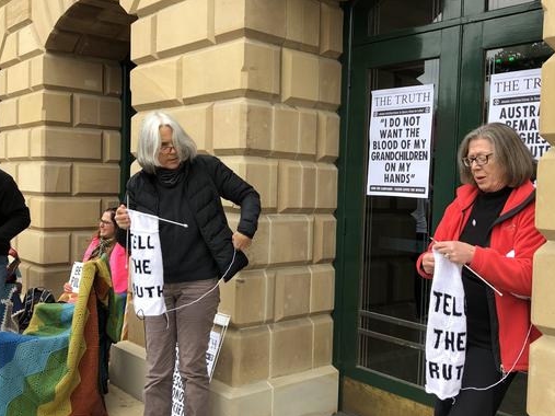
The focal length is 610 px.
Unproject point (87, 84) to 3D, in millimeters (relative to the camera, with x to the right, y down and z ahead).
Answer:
(-2080, -1347, 6803)

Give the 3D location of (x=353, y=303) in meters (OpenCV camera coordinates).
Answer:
(0.55, 0.70, 4.44)

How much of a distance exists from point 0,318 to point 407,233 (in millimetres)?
3057

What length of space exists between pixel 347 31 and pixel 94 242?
2.93m

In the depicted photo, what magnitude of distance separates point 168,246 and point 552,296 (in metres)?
1.97

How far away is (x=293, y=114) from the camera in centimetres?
419

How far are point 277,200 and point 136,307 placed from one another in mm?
1237

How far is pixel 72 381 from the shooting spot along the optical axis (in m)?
4.20

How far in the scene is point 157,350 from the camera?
137 inches

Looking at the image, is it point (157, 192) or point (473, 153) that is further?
point (157, 192)

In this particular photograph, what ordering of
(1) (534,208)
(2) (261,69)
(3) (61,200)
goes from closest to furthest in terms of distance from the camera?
(1) (534,208) < (2) (261,69) < (3) (61,200)

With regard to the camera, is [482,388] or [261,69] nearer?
[482,388]

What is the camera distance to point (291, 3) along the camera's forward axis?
13.7ft

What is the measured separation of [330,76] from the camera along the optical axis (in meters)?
4.43

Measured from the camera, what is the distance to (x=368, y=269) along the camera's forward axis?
4.38 m

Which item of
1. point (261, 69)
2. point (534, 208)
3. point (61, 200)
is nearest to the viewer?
point (534, 208)

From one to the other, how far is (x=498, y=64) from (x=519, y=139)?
109cm

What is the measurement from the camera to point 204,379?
3.45 meters

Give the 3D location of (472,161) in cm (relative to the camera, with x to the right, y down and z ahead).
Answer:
(87, -21, 269)

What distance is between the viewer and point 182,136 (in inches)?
131

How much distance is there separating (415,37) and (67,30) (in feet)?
12.7

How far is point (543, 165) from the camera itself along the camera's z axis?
2.38 metres
